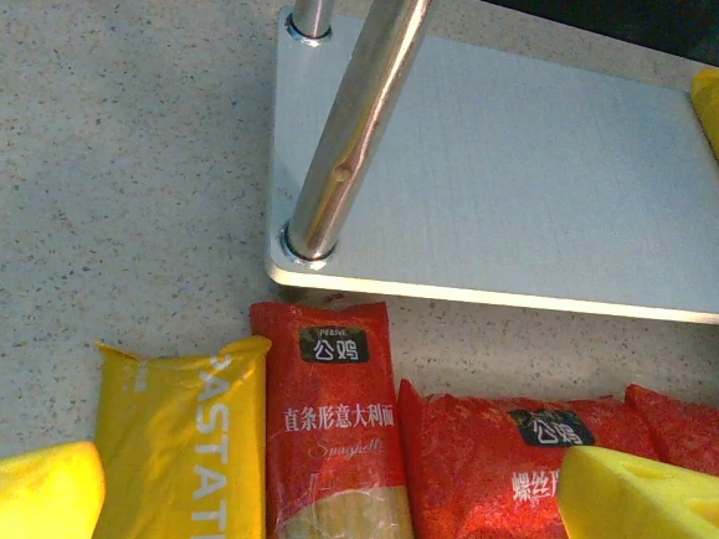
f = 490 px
[request] If the yellow pack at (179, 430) were moved to the opposite side of the gripper, would it then be to the left of the gripper from the camera's view?
[reply] no
[request] Which side of the yellow pack would you tap to send it toward the middle of the picture, right or left?
[reply] left
